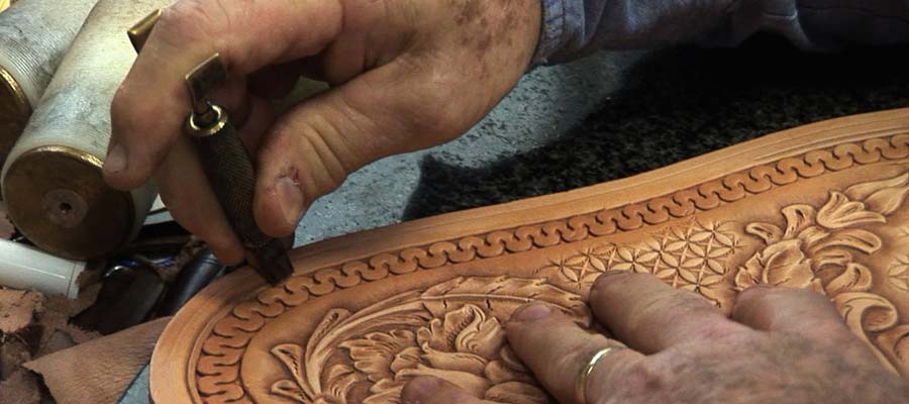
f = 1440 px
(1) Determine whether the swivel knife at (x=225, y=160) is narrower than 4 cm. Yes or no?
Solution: Yes.
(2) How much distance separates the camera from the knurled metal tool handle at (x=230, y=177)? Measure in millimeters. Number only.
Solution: 535
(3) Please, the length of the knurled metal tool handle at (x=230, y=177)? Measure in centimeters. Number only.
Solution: 5.5
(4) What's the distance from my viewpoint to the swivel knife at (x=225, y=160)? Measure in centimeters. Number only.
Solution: 52.8
